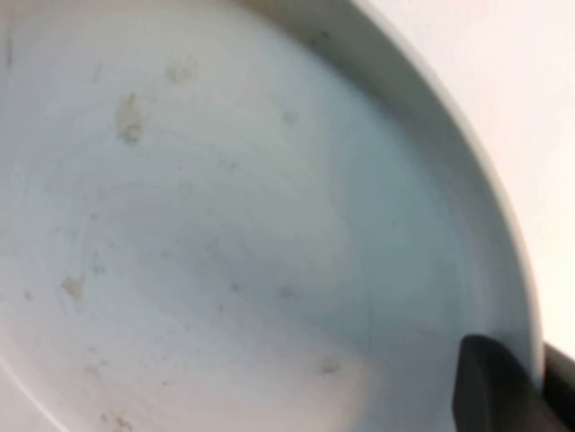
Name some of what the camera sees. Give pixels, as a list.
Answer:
- plate [225, 226]

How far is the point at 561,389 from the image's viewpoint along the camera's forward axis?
0.301 ft

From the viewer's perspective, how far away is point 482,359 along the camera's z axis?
0.10 m

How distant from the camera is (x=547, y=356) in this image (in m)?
0.10

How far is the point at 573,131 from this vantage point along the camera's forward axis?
0.580 feet

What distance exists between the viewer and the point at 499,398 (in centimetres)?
8.8

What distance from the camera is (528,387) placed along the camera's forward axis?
90mm

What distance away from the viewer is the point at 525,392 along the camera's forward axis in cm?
8.9

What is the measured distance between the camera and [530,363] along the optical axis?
99 mm
